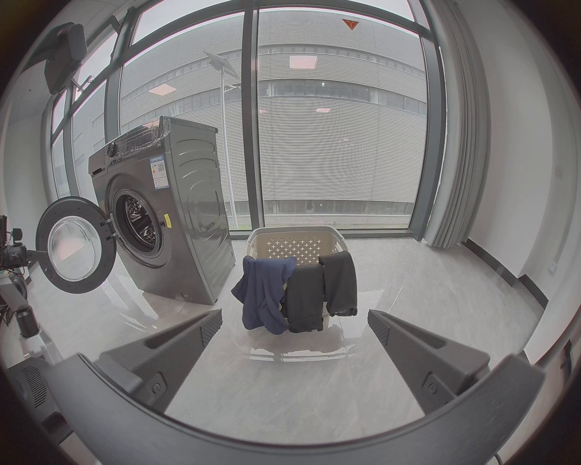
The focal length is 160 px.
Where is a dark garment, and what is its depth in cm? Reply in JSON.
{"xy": [339, 276], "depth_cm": 48.7}
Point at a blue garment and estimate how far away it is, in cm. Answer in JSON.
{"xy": [259, 289], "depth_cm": 50.3}
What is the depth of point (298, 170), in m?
1.151
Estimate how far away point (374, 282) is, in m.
0.840
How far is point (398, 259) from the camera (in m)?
1.018
